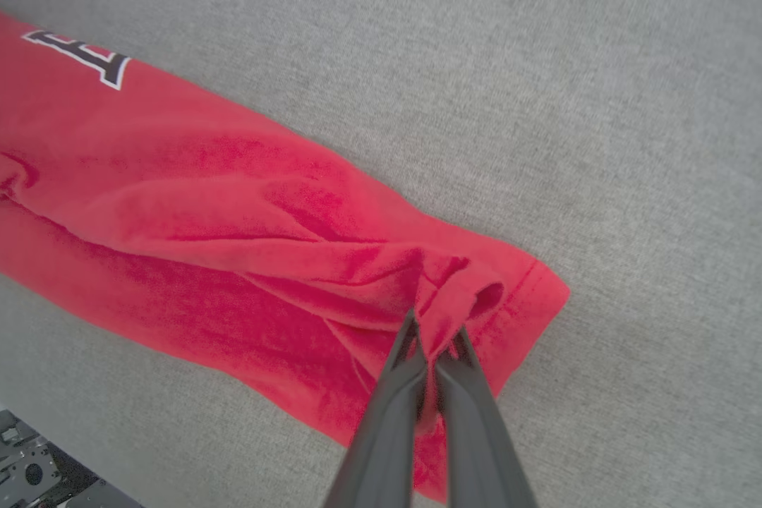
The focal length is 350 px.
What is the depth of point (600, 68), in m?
0.163
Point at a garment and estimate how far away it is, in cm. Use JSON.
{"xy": [183, 221], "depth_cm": 14.2}
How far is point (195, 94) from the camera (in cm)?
15.6
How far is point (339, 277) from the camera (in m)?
0.131
